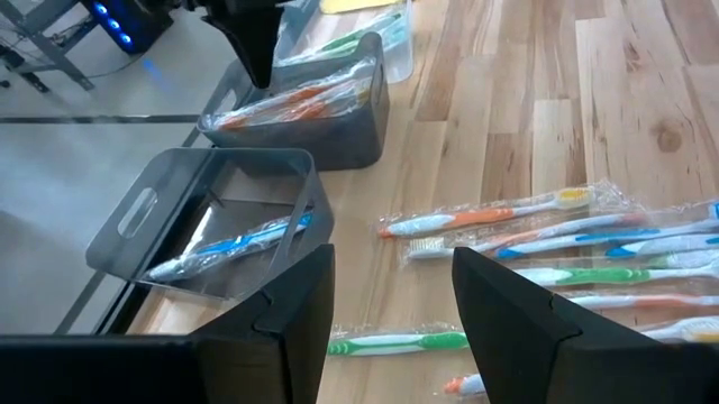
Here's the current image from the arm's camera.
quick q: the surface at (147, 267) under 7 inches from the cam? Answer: no
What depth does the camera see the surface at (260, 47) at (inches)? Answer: 13.2
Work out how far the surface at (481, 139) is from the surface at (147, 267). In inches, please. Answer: 14.6
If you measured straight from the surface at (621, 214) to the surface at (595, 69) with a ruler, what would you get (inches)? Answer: 7.6
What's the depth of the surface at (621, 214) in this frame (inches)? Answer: 11.4
